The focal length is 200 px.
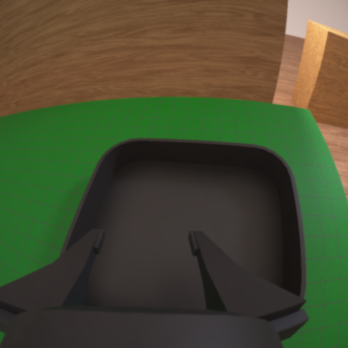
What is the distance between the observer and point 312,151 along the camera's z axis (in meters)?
0.259

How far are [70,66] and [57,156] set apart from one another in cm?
46.7

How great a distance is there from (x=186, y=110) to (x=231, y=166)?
142 millimetres

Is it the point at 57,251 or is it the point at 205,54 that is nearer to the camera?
the point at 57,251

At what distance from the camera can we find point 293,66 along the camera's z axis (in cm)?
191.3

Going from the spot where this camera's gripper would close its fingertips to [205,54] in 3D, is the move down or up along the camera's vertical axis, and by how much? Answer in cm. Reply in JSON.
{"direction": "up", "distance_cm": 38.2}

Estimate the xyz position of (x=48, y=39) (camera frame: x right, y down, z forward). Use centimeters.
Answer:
(-41.4, -46.7, 45.8)

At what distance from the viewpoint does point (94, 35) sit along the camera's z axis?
1.512 feet

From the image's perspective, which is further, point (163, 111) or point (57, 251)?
point (163, 111)

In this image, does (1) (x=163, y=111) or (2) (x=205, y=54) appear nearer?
(1) (x=163, y=111)

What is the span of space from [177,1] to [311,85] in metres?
1.217

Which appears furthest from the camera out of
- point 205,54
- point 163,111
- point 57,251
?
point 205,54

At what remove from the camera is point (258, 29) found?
40.1 cm

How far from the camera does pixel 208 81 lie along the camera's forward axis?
0.568m

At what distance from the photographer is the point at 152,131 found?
0.307 m

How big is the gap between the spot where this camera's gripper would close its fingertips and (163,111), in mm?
271

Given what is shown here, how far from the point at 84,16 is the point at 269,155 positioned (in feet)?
2.006

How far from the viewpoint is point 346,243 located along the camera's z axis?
0.560 ft

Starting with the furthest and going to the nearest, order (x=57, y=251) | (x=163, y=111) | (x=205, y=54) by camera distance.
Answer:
(x=205, y=54) → (x=163, y=111) → (x=57, y=251)

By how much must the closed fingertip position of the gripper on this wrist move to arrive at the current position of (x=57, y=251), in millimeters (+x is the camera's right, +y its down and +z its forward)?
(-125, 60, 86)

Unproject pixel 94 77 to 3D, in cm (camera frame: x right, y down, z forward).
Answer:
(-27.3, -34.2, 59.4)

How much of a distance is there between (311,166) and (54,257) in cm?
36.9

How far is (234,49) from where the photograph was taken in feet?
1.528

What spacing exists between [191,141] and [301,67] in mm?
1599

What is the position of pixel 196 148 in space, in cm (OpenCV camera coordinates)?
(2.8, -3.1, 23.3)

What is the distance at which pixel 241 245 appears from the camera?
0.189 m
